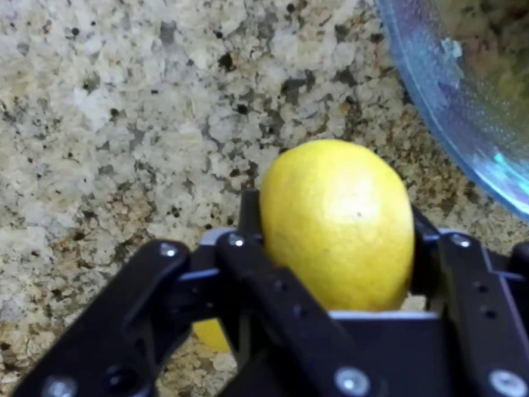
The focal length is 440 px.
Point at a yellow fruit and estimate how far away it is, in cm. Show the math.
Pixel: (335, 206)
Endpoints: (262, 225), (412, 225)
Apparent span = 412 - 262 = 150 px
Actual span: about 4.7 cm
Distance = focal length * actual span / apparent span = 440 * 4.7 / 150 = 13.8 cm
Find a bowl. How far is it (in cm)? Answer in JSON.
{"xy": [507, 138], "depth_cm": 21.3}
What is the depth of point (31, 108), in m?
0.258
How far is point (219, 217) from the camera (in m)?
0.284
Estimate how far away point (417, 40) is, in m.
0.187
